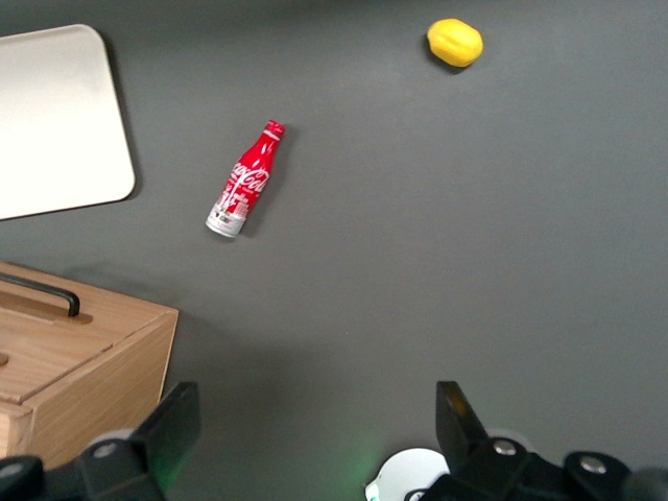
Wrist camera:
- distance from the surface at column 46, row 261 to the surface at column 613, row 96?
- 96.5 centimetres
- Which is nearer in depth, the surface at column 71, row 330 or the surface at column 351, row 247?
- the surface at column 71, row 330
- How far into the scene is the surface at column 171, row 106, counting from the camera?
- 63.8 centimetres
- How far into the scene is the surface at column 46, row 261, counting from the camera?
- 67.6 centimetres
- Estimate the true distance between the surface at column 371, row 321 and the surface at column 171, row 106.
- 47.7 centimetres
- please estimate depth for the surface at column 371, row 321
- 68.1 centimetres
- What's the depth to the surface at column 199, row 385?
- 70.2 centimetres
- Tell me how far into the scene the surface at column 613, row 96 sits, measured from the camera.
- 62.5 centimetres
